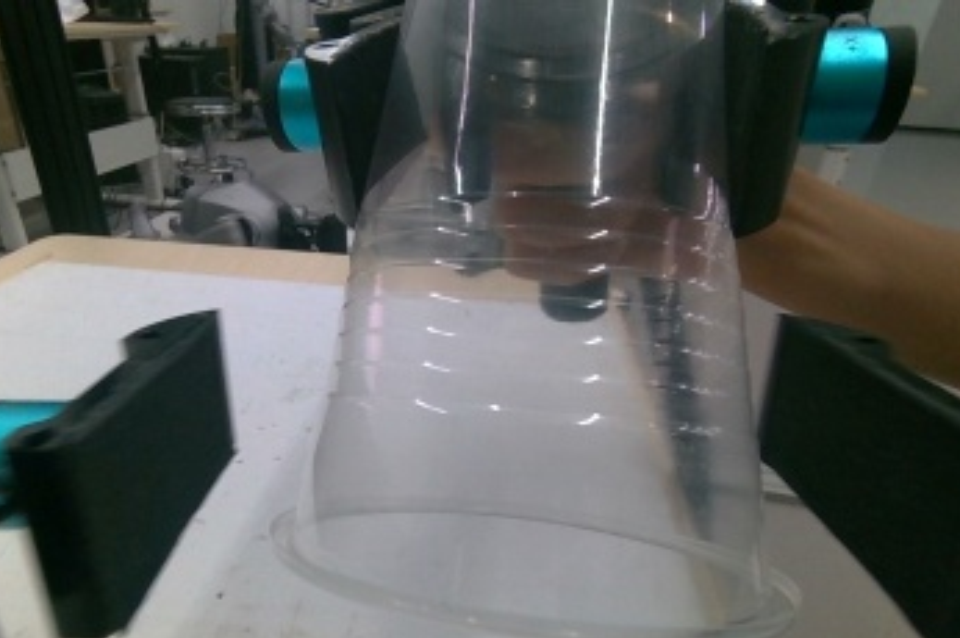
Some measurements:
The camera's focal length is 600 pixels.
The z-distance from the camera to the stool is 2.667 meters.
